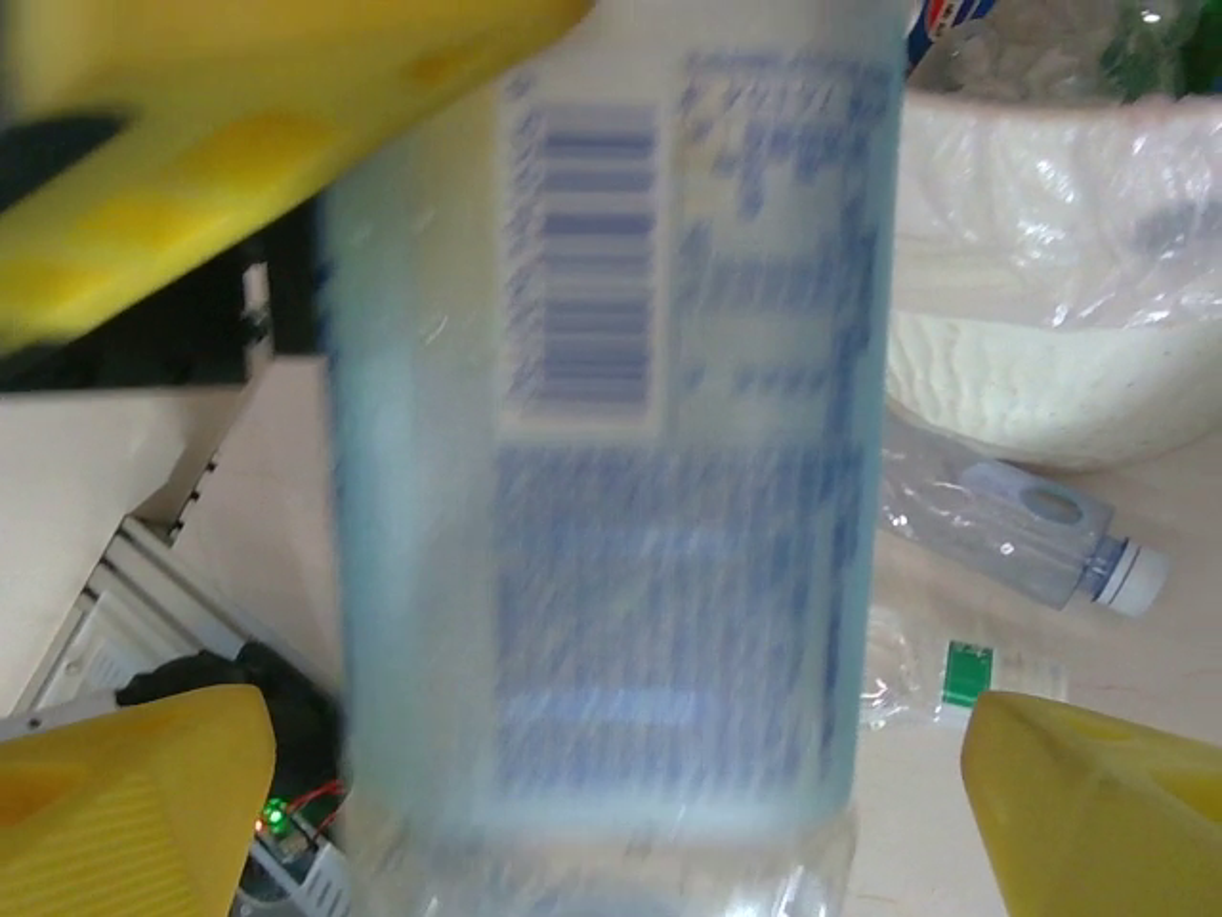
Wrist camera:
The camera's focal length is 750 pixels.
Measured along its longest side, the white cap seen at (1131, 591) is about 30 mm.
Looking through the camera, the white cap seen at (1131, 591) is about 326 mm away.
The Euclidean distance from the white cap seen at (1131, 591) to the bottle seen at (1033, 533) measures 45 mm.
